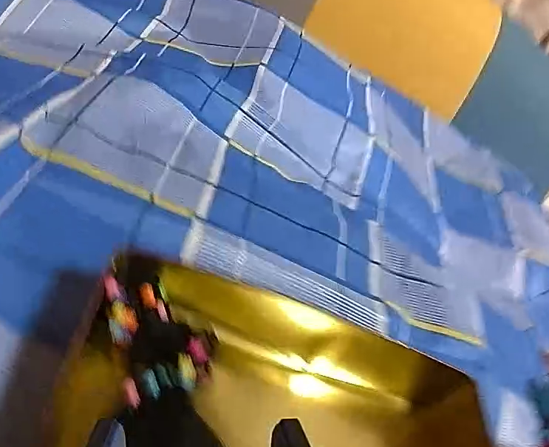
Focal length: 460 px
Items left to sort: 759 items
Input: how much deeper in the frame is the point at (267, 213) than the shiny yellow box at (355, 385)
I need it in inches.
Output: 3.9
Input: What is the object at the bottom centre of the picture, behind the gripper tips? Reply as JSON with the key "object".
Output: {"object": "shiny gold open box"}
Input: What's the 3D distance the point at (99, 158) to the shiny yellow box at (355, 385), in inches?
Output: 10.5
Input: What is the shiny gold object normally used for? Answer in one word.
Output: Storage
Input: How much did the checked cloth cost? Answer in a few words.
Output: Can't tell from the photo.
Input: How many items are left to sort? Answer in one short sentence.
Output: There are 759 items left to sort.
